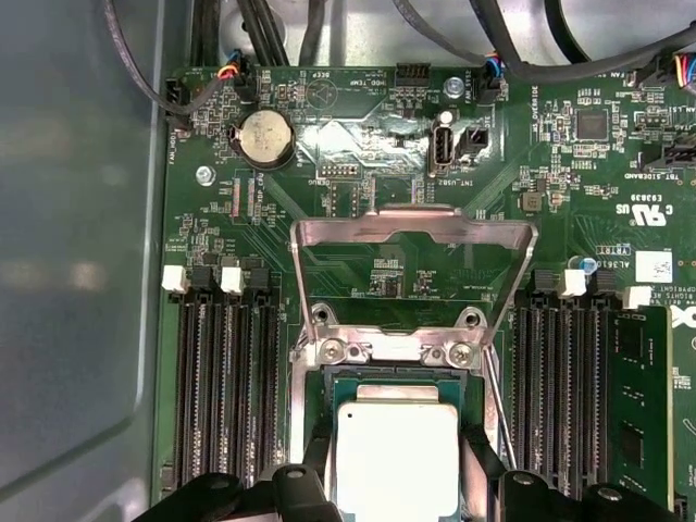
If each half of the frame held a separate inventory, which half's inventory, left or right, would be missing the green circuit board at pixel 557,168? Left
Suppose a half-photo thumbnail must include the part of the green circuit board at pixel 557,168. Which half, right or left, should it show? Right
